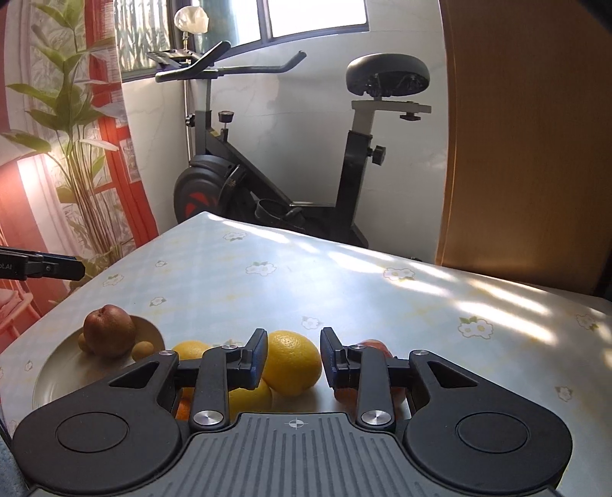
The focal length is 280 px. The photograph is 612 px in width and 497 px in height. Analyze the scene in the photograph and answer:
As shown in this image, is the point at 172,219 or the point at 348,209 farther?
the point at 172,219

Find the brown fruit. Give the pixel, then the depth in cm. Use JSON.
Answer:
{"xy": [109, 330], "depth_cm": 26.8}

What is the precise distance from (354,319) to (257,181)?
735 mm

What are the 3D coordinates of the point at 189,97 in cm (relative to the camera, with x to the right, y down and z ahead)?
(-52.2, -85.1, 117.0)

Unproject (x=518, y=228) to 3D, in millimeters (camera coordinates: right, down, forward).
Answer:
(329, -60, 323)

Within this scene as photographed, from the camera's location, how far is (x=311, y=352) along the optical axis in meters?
0.23

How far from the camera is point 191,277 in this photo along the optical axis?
43.2 cm

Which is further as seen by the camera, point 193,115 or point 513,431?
point 193,115

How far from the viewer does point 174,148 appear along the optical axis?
121.6 centimetres

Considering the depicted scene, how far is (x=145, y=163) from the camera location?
110.3 cm

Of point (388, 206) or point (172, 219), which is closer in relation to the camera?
point (388, 206)

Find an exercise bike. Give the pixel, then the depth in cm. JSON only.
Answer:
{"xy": [260, 179], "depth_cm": 92.5}

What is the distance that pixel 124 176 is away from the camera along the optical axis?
2.505 feet

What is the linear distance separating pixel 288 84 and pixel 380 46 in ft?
1.30

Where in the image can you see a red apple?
(377, 346)

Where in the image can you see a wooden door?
[524,133]

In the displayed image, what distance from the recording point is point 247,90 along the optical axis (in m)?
1.05

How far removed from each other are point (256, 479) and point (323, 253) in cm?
42.1

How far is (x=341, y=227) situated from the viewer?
85.7 cm

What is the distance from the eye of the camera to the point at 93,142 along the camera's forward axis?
2.079 ft

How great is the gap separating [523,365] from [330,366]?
263 mm

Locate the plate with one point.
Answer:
(57, 367)

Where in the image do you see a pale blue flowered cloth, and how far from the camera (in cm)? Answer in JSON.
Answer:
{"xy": [344, 283], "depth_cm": 38.2}
